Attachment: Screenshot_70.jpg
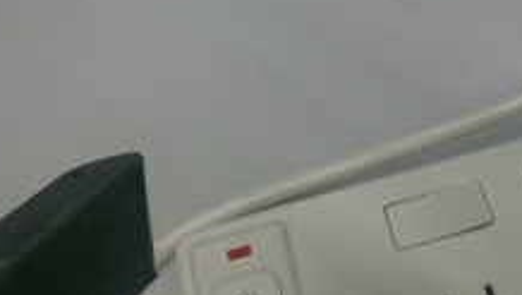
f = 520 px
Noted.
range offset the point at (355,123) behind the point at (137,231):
0.101 metres.
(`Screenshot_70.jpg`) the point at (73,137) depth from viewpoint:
0.215 metres.
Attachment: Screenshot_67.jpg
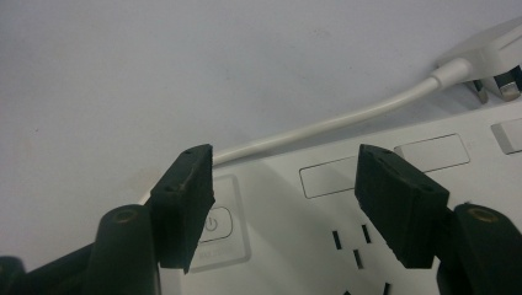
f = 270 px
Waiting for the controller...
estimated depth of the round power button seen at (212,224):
0.121 metres.
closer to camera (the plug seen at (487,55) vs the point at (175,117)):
The plug seen at (487,55).
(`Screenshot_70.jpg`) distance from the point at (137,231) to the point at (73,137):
0.136 metres.
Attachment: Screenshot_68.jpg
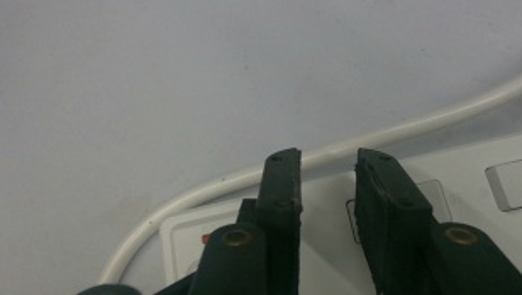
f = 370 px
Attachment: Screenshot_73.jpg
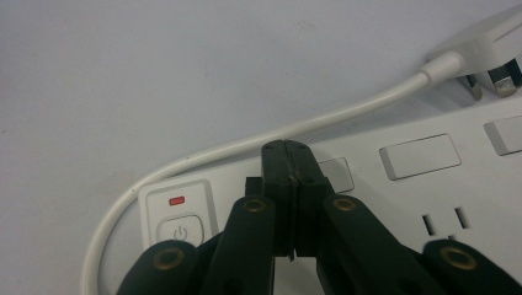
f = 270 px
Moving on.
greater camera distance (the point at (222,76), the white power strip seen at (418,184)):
The point at (222,76).
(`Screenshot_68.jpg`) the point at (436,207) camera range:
0.107 metres.
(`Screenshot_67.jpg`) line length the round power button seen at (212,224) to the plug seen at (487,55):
0.147 metres.
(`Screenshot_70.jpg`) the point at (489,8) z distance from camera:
0.199 metres.
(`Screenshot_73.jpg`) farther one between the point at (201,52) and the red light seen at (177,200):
The point at (201,52).
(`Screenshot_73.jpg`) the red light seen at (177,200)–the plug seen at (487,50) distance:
0.145 metres.
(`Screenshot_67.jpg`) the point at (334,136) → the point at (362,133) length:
0.016 metres.
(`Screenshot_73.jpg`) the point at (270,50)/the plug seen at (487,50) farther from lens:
The point at (270,50).
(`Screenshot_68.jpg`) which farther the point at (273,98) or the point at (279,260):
The point at (273,98).
